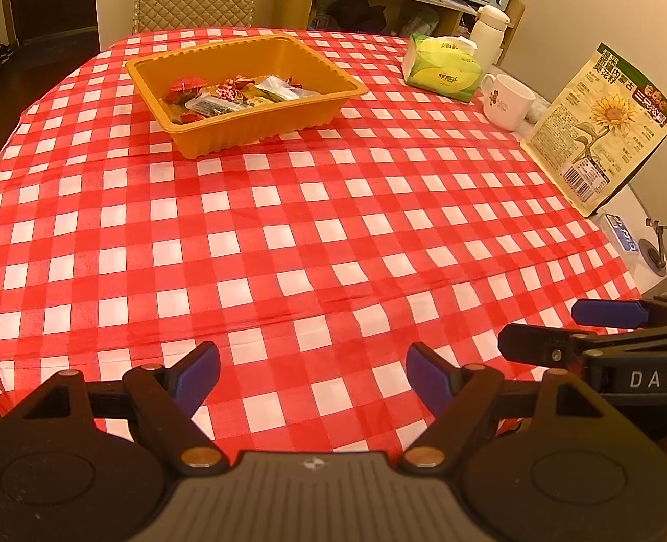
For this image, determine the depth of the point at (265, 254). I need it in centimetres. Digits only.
35.5
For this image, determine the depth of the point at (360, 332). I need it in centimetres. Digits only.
32.5
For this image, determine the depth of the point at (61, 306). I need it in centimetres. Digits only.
27.4
